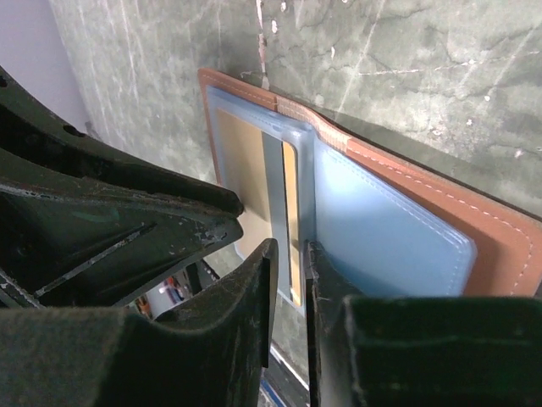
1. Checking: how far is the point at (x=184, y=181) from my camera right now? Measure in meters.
0.168 meters
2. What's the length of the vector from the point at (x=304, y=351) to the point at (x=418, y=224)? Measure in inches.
5.7 inches
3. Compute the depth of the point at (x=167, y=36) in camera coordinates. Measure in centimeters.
21.3 centimeters
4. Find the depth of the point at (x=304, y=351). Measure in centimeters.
21.3 centimeters
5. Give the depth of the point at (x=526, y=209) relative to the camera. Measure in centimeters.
7.6 centimeters
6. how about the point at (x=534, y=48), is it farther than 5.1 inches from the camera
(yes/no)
no
